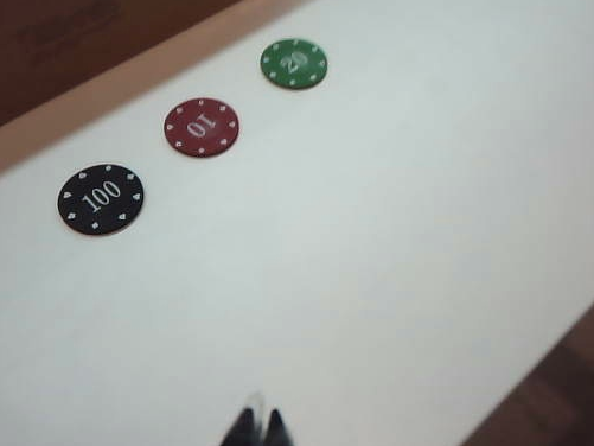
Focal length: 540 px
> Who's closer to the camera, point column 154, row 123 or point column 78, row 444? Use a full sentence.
Of point column 154, row 123 and point column 78, row 444, nearest the camera position is point column 78, row 444.
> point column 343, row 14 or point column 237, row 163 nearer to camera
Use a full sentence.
Between point column 343, row 14 and point column 237, row 163, the one closer to the camera is point column 237, row 163.
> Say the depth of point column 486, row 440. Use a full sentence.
The camera's distance to point column 486, row 440 comes out to 21 centimeters.
